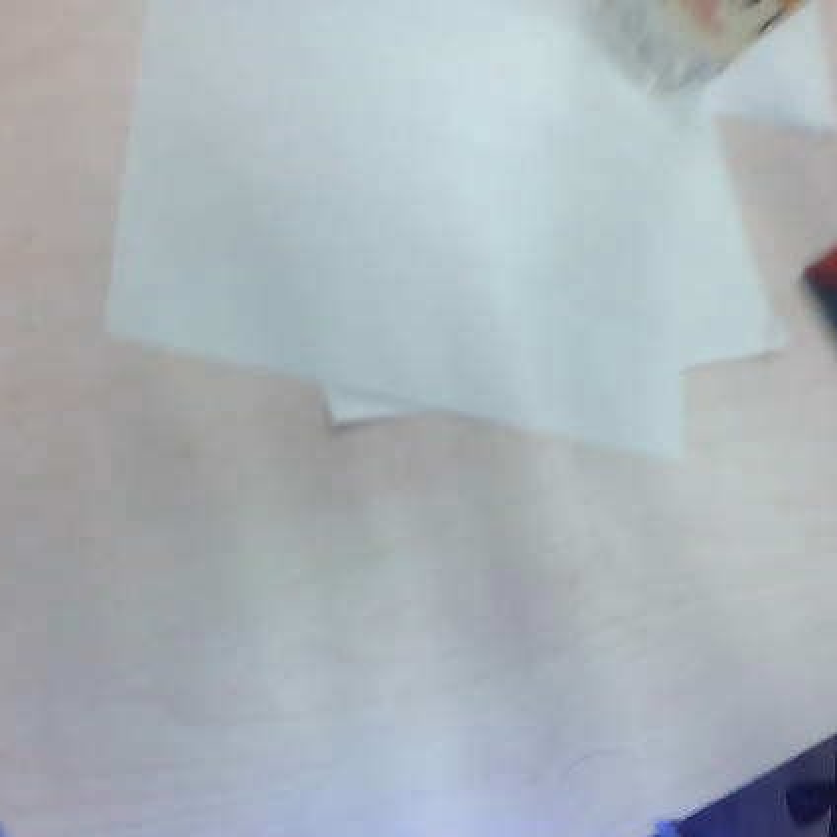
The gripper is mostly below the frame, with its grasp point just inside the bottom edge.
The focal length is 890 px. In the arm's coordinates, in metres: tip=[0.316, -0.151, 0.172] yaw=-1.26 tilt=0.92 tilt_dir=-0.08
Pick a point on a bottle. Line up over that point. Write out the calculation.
Bottle: at (668, 44)
Spot straight below the gripper: (98, 796)
Gap right in the picture ≈ 0.167 m
Gap up in the picture ≈ 0.274 m
Picture right, in the arm's axes = (cos(yaw), sin(yaw)) = (cos(-1.26), sin(-1.26)) = (0.306, -0.952)
Picture up, in the arm's axes = (-sin(yaw), cos(yaw)) = (0.952, 0.306)
Move = gap right * picture right + gap up * picture up = 0.167 * (0.306, -0.952) + 0.274 * (0.952, 0.306) = (0.312, -0.075) m
New position = tip + move = (0.316, -0.151) + (0.312, -0.075) = (0.628, -0.226) m
Distance to move = sqrt(0.312^2 + (-0.075)^2) = 0.321 m
Lined up already (within 0.02 m)? 0.321 >= 0.02, so no
